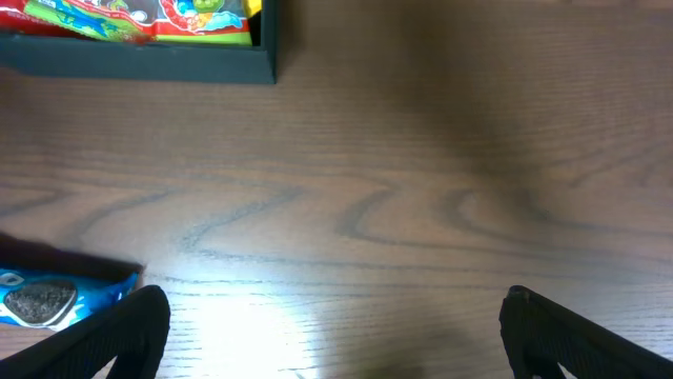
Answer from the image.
Input: Please estimate how far the Oreo packet located at [49, 299] lies ahead of the gripper tips along its pointing axis. Use a full sentence.
Output: The along-axis distance from the fingertips to the Oreo packet located at [49, 299] works out to 11.6 cm.
Input: which way to nudge the arm for the Oreo packet located at [49, 299], left or right
Use a full sentence.
Output: Relative to my fingers, the Oreo packet located at [49, 299] is on my left.
